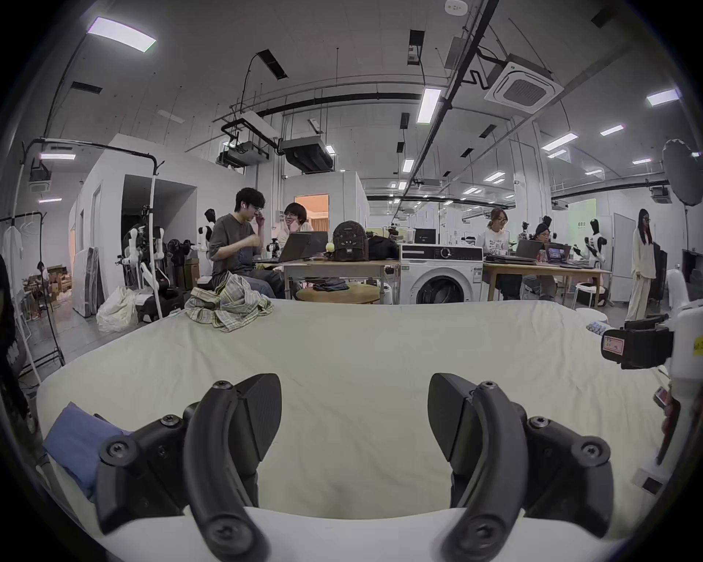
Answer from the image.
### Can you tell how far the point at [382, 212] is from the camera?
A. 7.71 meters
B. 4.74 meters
A

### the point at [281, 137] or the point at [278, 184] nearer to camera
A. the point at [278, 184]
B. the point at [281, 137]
B

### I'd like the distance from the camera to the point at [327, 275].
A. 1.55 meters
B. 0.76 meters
A

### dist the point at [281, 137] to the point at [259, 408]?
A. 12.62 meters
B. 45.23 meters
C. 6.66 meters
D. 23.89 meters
C

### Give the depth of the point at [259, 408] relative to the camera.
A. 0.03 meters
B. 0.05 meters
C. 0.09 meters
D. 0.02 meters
C

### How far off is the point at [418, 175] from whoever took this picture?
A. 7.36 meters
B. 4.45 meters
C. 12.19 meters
A

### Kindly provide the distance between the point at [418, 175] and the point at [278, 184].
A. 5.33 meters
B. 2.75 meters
A

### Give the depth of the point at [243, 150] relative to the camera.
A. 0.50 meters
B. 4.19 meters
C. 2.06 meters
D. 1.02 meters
B

